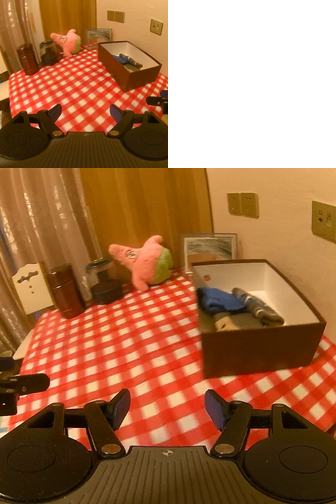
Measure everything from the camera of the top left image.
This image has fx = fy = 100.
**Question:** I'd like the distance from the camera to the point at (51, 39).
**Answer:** 63.1 cm

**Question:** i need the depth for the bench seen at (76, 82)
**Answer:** 49.0 cm

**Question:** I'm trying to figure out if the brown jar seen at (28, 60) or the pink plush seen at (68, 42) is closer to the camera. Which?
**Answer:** the brown jar

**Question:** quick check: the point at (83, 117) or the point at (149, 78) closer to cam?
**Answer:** the point at (83, 117)

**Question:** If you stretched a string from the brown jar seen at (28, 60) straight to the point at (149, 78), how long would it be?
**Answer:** 68.3 cm

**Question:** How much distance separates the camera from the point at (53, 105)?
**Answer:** 39.1 cm

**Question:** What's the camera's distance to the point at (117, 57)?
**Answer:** 54.2 cm

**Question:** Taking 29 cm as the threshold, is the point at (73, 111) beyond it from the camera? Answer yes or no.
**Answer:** yes

